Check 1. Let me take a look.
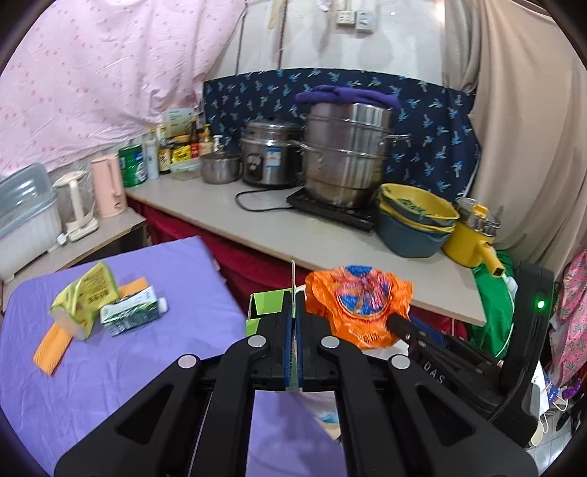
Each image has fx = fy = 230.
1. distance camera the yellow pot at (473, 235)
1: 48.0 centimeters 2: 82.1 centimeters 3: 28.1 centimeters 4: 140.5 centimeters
1
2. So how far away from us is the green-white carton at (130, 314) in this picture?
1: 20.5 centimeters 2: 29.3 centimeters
2
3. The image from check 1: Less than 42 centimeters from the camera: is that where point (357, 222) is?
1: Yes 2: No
2
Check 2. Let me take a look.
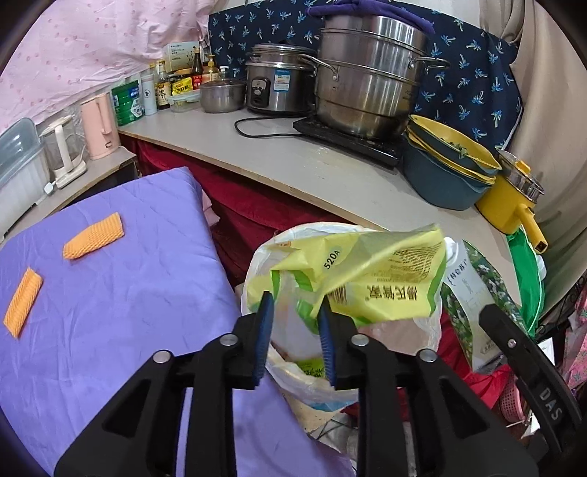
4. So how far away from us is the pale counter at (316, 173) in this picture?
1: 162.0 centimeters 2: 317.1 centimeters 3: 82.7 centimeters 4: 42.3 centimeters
4
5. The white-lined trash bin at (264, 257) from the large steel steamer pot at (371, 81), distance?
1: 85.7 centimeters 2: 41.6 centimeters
2
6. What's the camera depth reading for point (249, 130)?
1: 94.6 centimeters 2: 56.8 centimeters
2
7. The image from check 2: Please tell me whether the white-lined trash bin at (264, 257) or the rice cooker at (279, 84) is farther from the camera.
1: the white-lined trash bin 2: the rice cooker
2
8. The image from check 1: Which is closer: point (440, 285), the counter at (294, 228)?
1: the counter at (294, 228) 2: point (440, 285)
2
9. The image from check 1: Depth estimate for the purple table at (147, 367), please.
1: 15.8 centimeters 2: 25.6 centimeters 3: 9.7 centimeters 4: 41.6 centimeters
2
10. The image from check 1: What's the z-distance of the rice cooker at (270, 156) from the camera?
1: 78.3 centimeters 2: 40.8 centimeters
1
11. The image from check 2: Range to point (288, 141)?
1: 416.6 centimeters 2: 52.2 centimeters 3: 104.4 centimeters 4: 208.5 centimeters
2
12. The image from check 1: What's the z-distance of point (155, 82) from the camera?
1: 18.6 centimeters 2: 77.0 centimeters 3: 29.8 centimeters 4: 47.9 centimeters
2
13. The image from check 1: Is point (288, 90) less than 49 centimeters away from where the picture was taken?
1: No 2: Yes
1
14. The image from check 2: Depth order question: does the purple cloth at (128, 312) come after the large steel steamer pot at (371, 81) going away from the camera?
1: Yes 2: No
2
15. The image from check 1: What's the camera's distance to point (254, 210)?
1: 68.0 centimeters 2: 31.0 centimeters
1
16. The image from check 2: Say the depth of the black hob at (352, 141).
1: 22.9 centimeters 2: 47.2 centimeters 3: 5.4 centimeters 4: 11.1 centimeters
2
